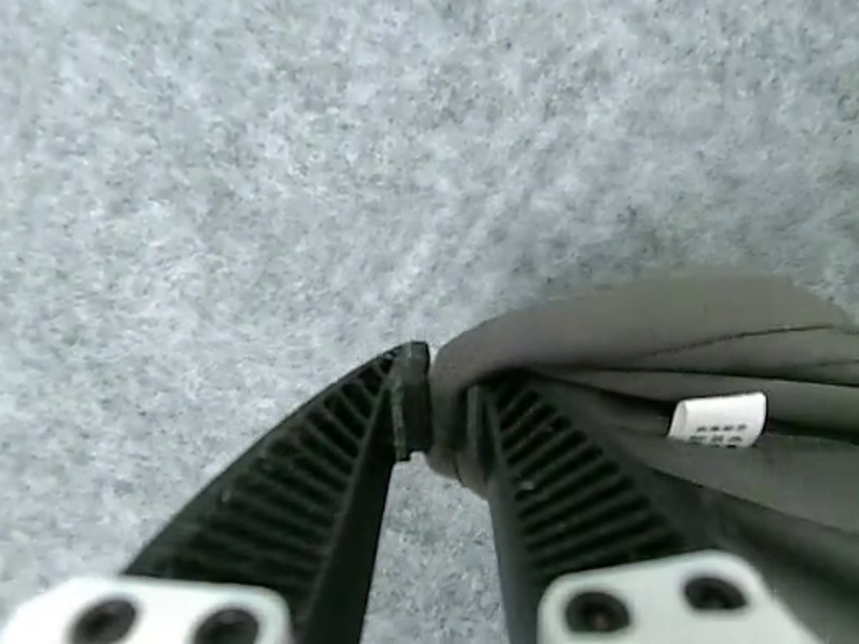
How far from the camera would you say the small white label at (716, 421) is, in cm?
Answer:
14.0cm
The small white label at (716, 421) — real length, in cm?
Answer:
1.8cm
